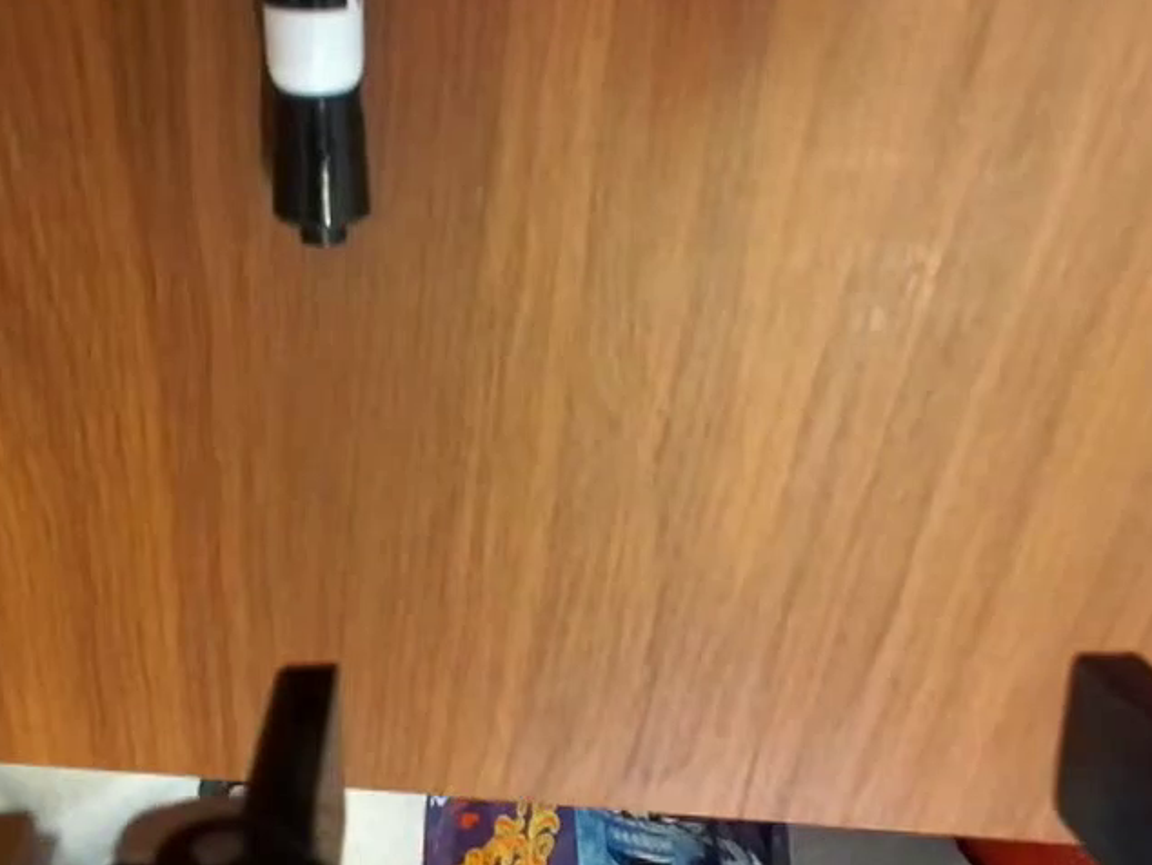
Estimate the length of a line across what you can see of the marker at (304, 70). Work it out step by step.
True size ≈ 1.6 cm
Edge pixels: (268, 71), (362, 69)
Size in pixels = √((362 − 268)² + (71 − 69)²) = 94 px
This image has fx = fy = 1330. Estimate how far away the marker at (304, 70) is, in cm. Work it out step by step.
Distance = focal length × true size ÷ size in pixels = 1330 × 1.6 ÷ 94 = 22.6 cm
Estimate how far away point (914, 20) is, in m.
0.232
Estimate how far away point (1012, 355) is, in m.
0.268
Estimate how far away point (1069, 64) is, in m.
0.236
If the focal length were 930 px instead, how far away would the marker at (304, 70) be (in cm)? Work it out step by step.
Distance = focal length × true size ÷ size in pixels = 930 × 1.6 ÷ 94 = 15.8 cm
